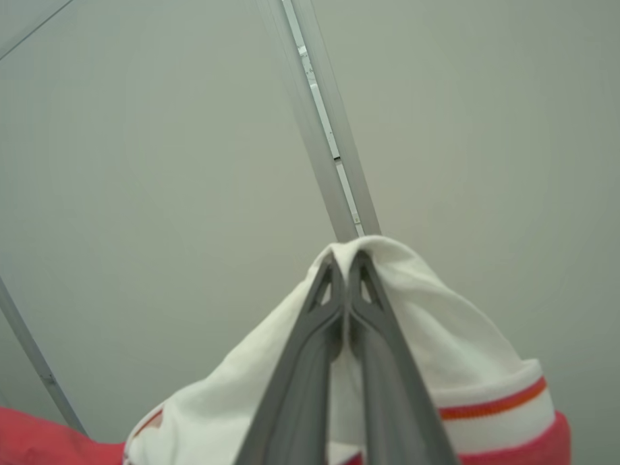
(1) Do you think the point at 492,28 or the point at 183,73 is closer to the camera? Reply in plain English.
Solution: In the comparison between the point at 492,28 and the point at 183,73, the closer to the camera is the point at 492,28.
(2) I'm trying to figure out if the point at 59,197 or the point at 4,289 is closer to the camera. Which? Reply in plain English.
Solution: Of the point at 59,197 and the point at 4,289, nearest the camera position is the point at 59,197.
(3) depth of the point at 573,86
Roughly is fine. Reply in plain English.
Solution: The z-distance from the camera to the point at 573,86 is 423 millimetres.
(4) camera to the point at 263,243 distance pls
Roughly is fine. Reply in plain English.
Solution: From where the picture was taken, the point at 263,243 is about 648 millimetres away.
